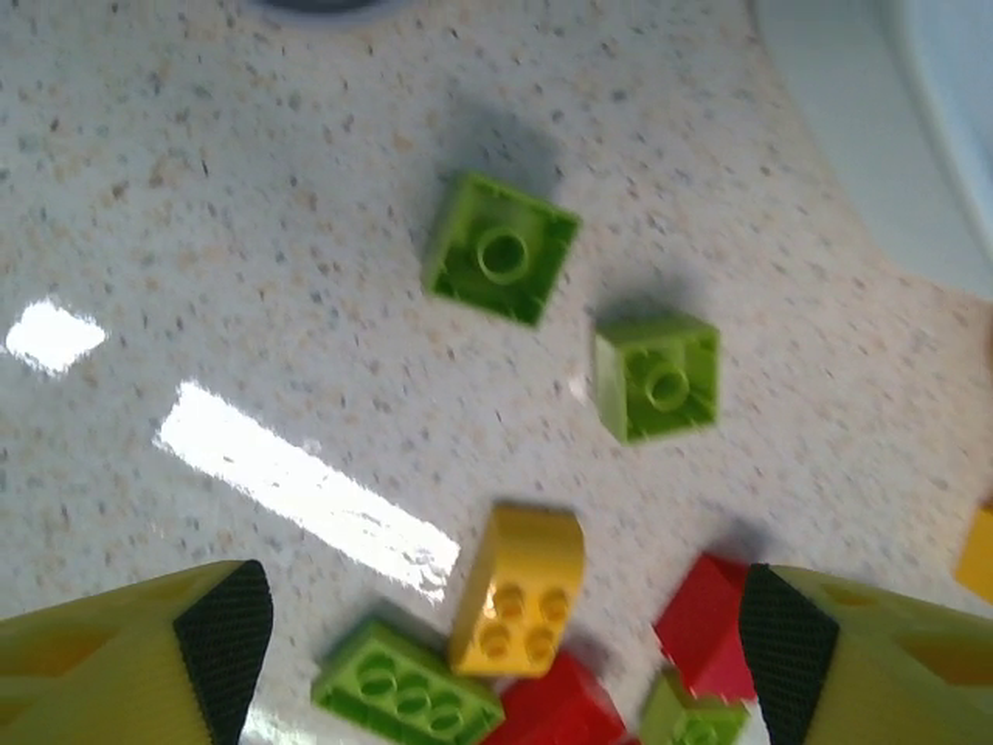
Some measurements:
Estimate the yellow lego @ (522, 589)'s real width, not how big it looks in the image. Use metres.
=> That'd be about 0.03 m.
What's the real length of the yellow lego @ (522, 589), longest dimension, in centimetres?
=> About 6 cm.
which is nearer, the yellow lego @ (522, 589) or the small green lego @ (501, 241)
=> The small green lego is closer.
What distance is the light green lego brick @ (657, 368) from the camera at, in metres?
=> Around 0.18 m.
